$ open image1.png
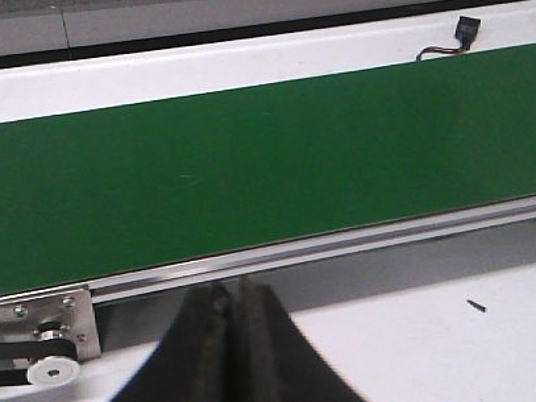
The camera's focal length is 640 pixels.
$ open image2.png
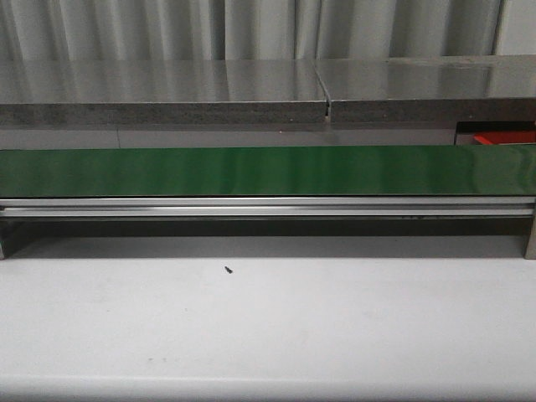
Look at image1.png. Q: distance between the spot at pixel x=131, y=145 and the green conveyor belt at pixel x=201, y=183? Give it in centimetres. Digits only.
6.0
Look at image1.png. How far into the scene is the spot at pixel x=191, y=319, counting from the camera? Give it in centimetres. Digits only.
10.4
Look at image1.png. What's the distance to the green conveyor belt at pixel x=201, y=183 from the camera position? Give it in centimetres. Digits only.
40.0
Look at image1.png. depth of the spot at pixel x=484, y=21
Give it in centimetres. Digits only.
68.1
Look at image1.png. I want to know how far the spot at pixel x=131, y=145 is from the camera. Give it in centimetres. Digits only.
42.3
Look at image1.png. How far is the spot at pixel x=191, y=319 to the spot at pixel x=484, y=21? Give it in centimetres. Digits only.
65.6
